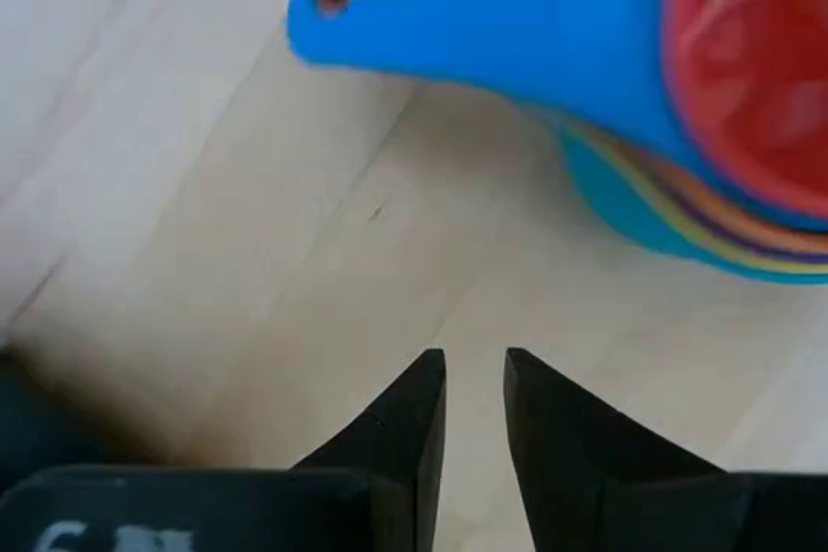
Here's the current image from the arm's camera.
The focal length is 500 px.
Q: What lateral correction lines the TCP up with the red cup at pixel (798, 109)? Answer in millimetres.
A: 59mm right
